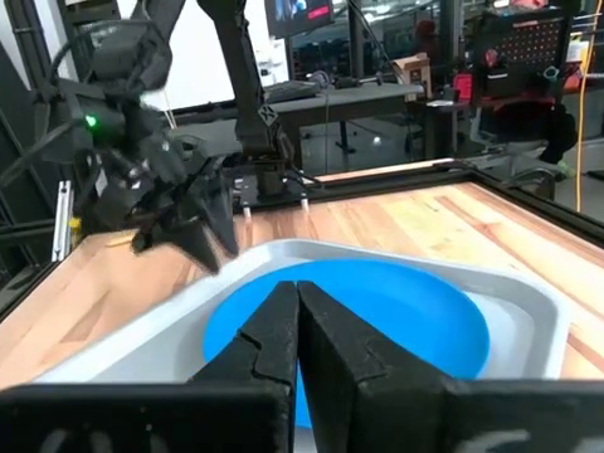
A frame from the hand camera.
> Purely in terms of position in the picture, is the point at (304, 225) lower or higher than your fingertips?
higher
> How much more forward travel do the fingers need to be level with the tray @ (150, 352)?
23.5 cm
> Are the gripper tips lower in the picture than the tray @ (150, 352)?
no
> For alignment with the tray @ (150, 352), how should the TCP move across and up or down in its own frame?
12.1 cm to the left; 20.2 cm down
